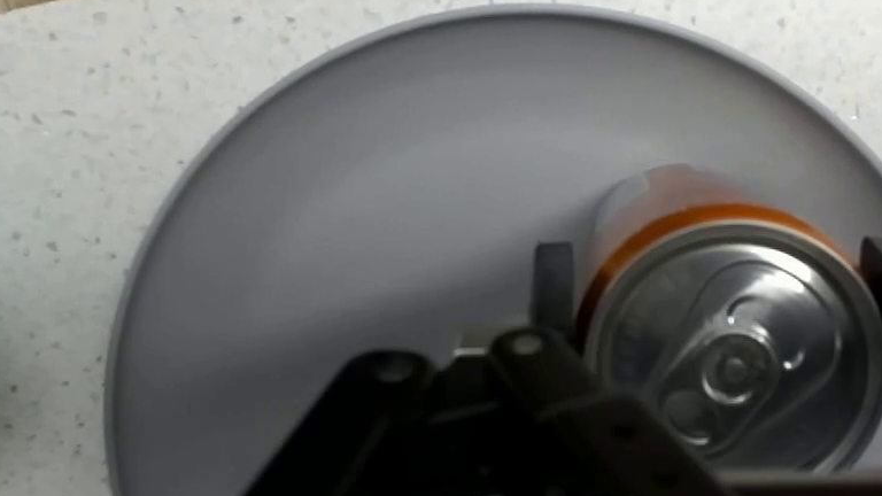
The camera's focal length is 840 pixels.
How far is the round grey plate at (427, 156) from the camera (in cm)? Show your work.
Real size ~ 22.4 cm
Edge pixels: (108, 379), (795, 88)
Size in the image = sqrt((795 - 108)**2 + (379 - 88)**2) = 746 px
Depth = focal length * real size / size in the image = 840 * 22.4 / 746 = 25.2 cm
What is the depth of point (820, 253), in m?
0.151
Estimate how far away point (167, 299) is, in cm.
25.9
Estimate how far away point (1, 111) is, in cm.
26.4
